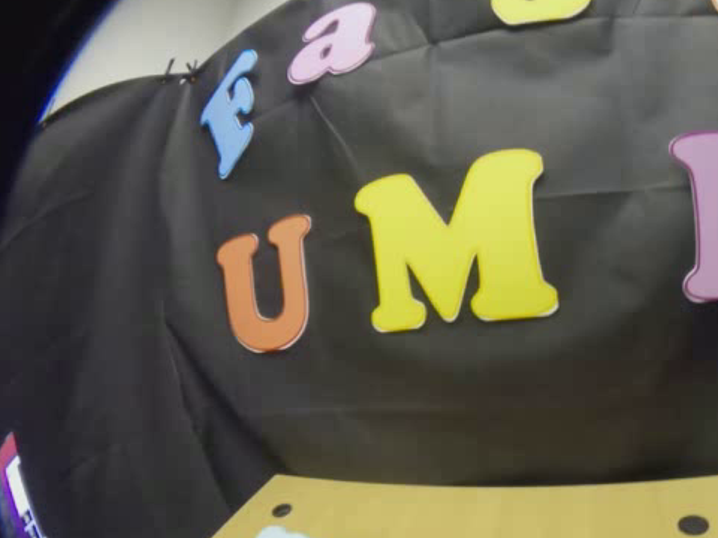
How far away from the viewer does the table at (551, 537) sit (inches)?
Roughly 25.5 in from the viewpoint.
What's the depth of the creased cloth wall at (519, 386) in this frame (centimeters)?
Looks like 81.3 cm.
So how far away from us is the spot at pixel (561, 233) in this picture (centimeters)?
It's roughly 76.6 cm from the lens.
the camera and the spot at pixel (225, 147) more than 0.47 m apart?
Yes.
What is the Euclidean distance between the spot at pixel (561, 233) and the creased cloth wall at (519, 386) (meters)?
It's about 0.316 m.
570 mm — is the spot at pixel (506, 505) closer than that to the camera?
No.
